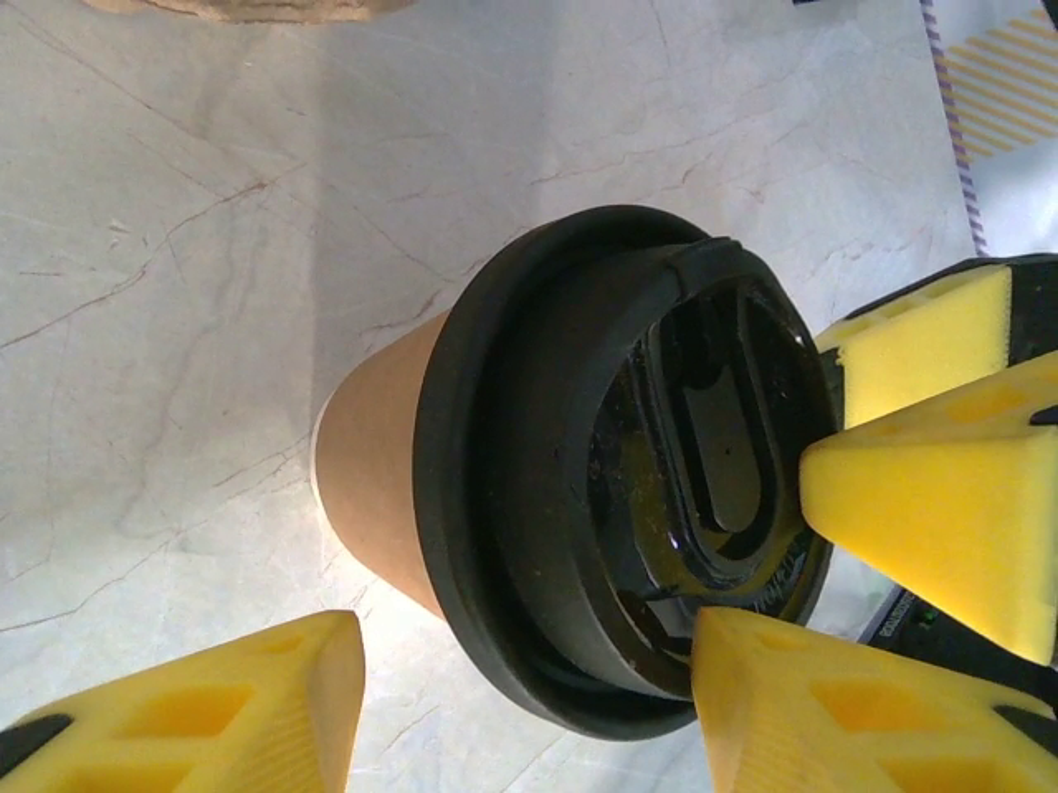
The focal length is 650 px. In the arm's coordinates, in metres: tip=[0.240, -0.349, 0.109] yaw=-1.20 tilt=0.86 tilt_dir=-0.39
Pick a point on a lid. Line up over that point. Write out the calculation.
Lid: at (630, 461)
Going straight down, the gripper lands at: (525, 644)
Gap right in the image ≈ 0.009 m
Gap up in the image ≈ 0.026 m
Image right, in the arm's axes = (cos(yaw), sin(yaw)) = (cos(-1.20), sin(-1.20)) = (0.362, -0.932)
Image up, in the arm's axes = (-sin(yaw), cos(yaw)) = (0.932, 0.362)
Move = gap right · image right + gap up · image up = 0.009 · (0.362, -0.932) + 0.026 · (0.932, 0.362) = (0.027, 0.001) m
Goal = tip + move = (0.240, -0.349) + (0.027, 0.001) = (0.267, -0.348) m
Length of the move = √(0.027² + 0.001²) = 0.027 m
Lined up to begin with (within 0.02 m)? 0.027 ≥ 0.02, so no
